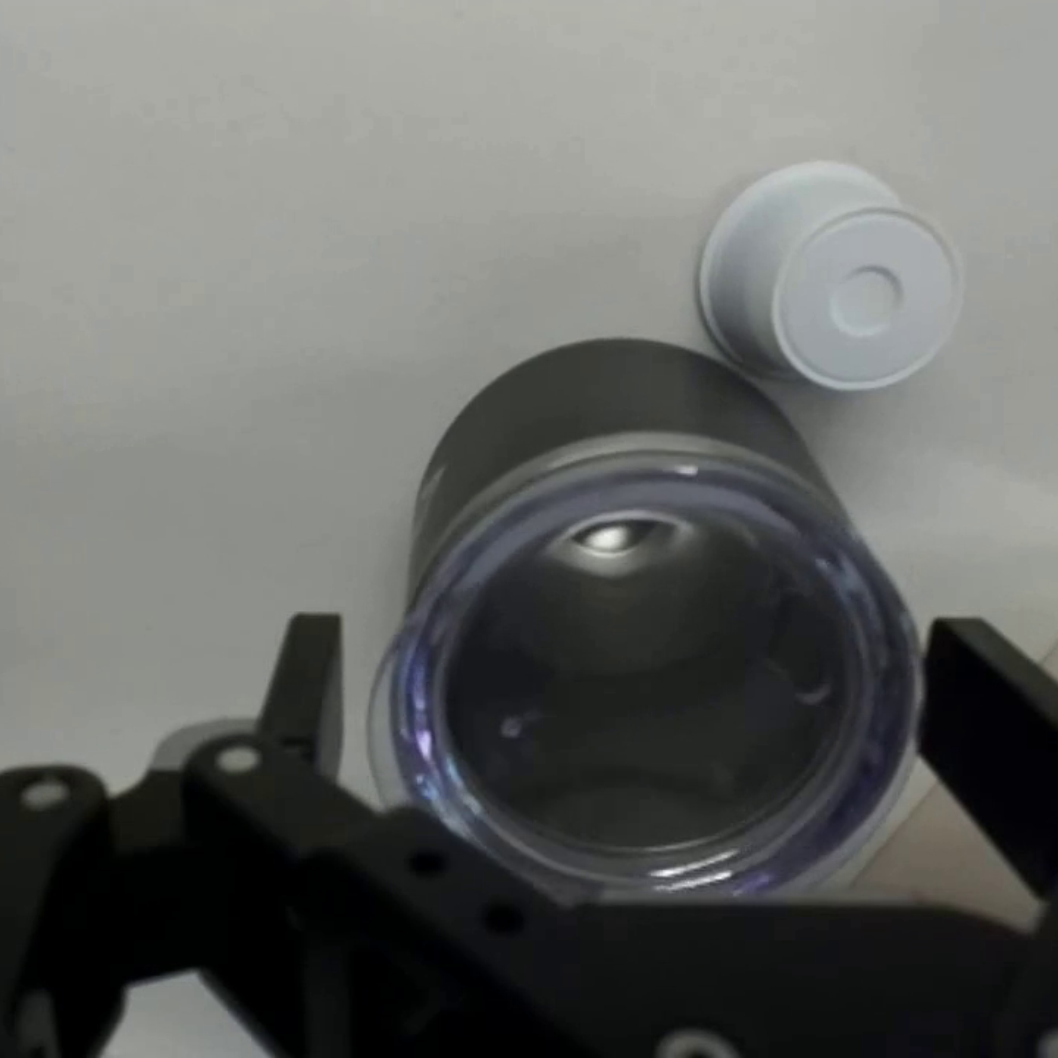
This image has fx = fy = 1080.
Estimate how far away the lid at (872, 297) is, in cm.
20.2
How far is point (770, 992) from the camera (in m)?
0.084
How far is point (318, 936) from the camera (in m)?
0.094
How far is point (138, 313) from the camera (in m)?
0.267
